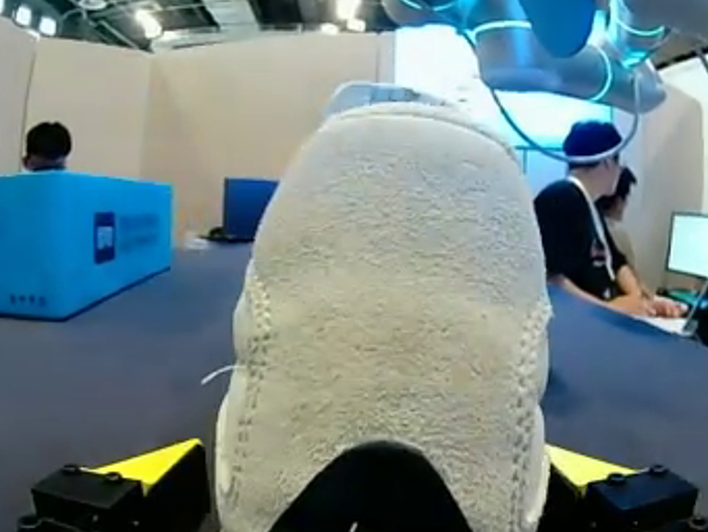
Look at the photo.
### Please tell me the depth of the surface at (640,379) as seen from the camera.
27.2 centimetres

### Looking at this photo, is the surface at (208,381) or the surface at (106,100) farther from where the picture was taken?
the surface at (106,100)

### Please give distance of the surface at (187,412) from the surface at (106,100).
270.0 centimetres

### quick check: the surface at (470,271) or the surface at (356,40) closer to cam?
the surface at (470,271)

